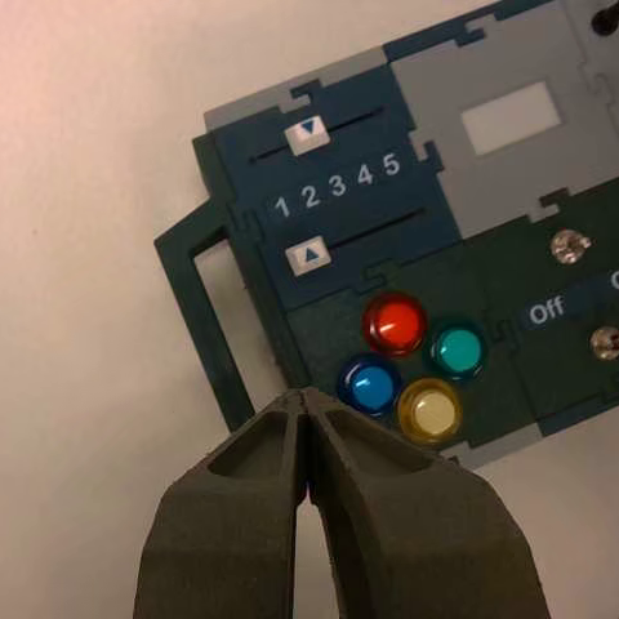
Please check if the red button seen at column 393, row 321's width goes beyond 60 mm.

No

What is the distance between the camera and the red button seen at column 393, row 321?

27.3 cm

